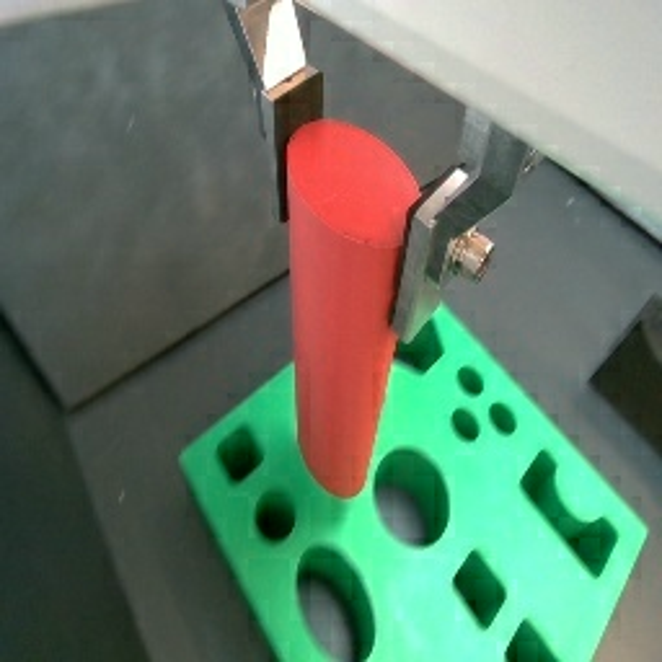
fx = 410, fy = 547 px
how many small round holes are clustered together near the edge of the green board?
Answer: three
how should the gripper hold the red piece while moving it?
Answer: firmly by its sides, near the top
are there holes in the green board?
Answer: yes, lots of them
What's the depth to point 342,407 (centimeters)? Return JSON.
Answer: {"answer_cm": 17.6}
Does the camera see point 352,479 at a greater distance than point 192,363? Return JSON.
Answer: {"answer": false}
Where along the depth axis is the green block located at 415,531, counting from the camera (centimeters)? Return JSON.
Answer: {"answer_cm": 30.3}
